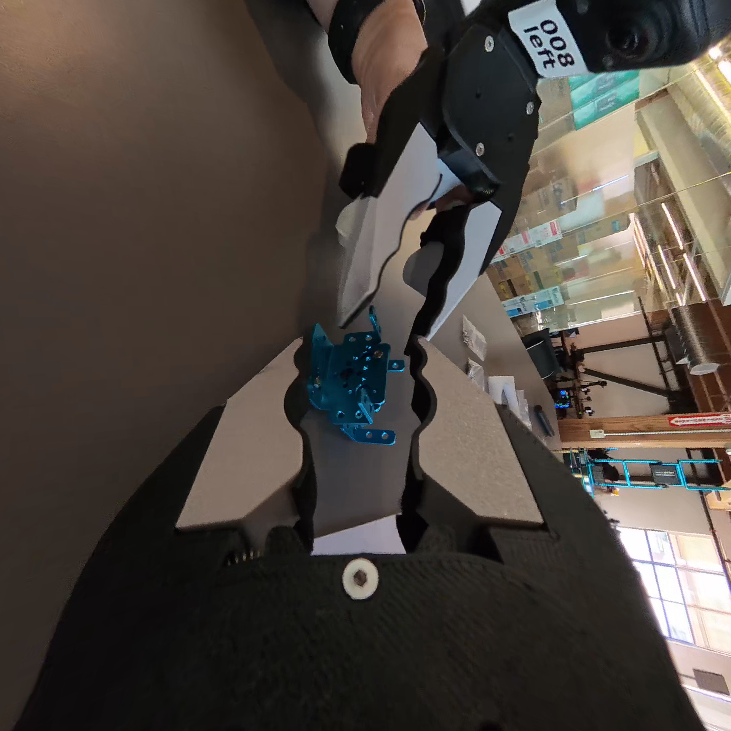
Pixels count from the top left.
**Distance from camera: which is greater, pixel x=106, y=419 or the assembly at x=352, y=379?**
the assembly at x=352, y=379

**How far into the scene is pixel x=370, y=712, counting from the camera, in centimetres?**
3.8 cm

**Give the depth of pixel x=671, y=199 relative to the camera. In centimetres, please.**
265.4 cm

